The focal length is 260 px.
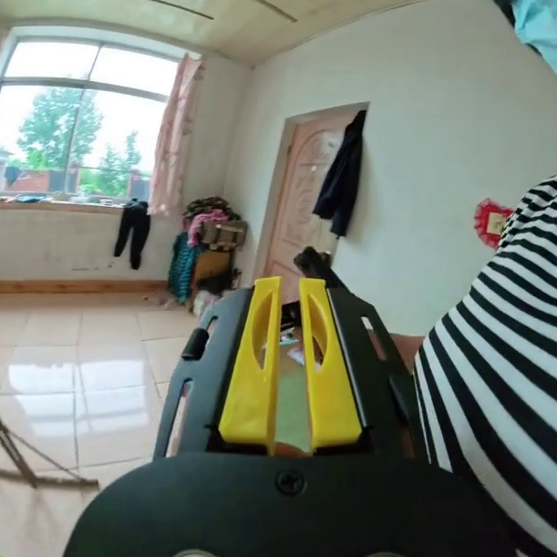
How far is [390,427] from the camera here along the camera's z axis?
6.0cm

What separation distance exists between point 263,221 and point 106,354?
2.167 meters

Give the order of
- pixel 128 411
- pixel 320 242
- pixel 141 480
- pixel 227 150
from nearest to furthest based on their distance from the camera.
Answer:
pixel 141 480
pixel 128 411
pixel 320 242
pixel 227 150

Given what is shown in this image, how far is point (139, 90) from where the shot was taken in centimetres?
260.8

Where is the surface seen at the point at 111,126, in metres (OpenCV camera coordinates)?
(-2.150, -1.959, 2.566)

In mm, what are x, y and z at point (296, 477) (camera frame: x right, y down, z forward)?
(4, 44, 46)

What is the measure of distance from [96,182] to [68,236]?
29.67 inches

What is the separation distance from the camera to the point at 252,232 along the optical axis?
3037mm

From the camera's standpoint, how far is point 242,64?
302.8cm

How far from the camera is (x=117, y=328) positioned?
2.441 m

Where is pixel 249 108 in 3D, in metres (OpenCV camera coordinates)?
(-0.430, -2.396, 3.162)

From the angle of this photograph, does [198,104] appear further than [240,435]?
Yes

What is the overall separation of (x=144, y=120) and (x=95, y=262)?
194.1 cm

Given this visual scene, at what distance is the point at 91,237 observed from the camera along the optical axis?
105.38 inches

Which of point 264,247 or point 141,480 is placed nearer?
point 141,480

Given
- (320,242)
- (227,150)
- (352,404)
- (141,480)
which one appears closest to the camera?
(141,480)

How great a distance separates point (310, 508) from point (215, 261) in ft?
10.368

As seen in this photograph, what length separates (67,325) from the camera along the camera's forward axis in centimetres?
218.1

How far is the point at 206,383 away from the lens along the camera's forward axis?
74 millimetres

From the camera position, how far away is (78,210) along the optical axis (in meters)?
2.483

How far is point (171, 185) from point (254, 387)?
3.408 m

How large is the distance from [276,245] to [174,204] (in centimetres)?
142.1

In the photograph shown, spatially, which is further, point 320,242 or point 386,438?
point 320,242
